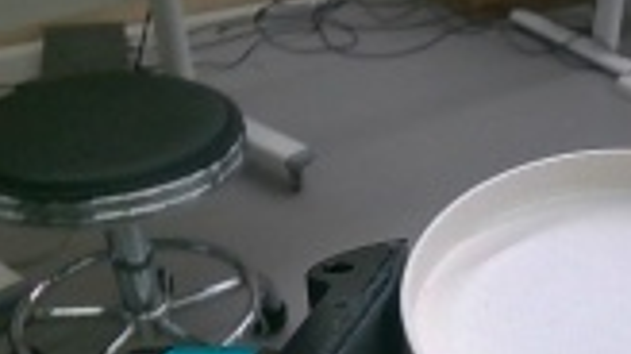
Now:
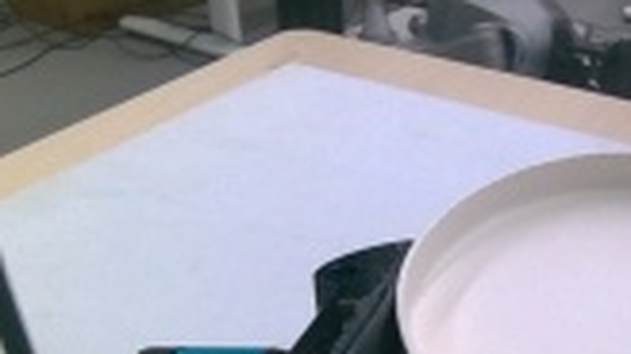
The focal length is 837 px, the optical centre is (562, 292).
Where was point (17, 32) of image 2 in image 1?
[424, 13]
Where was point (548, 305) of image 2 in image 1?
moved
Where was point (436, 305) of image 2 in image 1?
moved
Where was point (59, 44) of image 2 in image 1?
[456, 29]
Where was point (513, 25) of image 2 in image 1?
out of view
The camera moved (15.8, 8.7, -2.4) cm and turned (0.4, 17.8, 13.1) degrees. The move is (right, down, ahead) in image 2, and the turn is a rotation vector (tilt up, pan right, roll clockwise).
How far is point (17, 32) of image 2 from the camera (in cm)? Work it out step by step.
In image 1: (424, 13)
Lens distortion: too large to triangulate
Estimated depth ≈ 222.7 cm
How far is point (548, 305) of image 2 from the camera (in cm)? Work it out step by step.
In image 1: it moved, so can't triangulate
Estimated depth ≈ 9.5 cm
